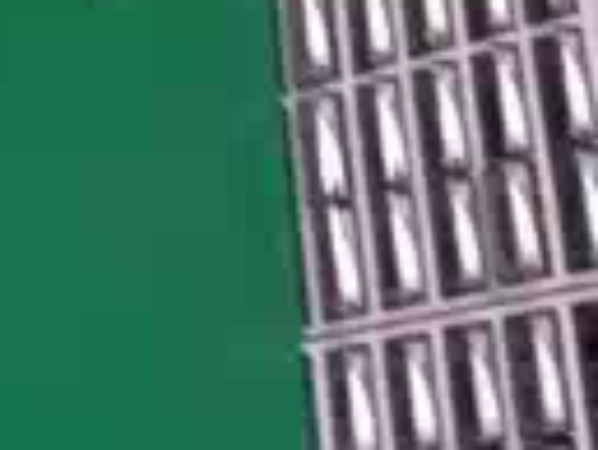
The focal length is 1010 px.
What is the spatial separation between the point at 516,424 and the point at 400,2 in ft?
0.940

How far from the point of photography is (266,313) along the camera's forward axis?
2.107ft

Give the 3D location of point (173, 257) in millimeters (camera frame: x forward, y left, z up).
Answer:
(582, 65, -19)

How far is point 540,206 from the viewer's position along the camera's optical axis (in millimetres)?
595

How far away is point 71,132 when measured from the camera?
537 mm

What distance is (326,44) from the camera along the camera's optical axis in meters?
0.691

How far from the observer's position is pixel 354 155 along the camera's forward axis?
2.196ft

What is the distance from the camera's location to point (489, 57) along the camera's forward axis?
2.087 feet

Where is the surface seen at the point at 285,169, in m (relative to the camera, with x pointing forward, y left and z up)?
(0.695, 0.006, 0.037)

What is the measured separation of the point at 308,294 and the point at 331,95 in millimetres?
133

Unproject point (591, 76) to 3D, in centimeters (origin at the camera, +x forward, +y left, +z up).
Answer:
(59.4, -17.6, 9.1)

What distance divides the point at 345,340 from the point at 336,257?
2.19 inches

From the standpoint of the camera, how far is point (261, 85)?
695mm

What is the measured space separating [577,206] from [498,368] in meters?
0.109

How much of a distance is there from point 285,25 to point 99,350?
293 millimetres

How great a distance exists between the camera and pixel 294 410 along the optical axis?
0.642m

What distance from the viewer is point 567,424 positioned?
561mm

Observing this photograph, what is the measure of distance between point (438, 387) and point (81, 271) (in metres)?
0.219
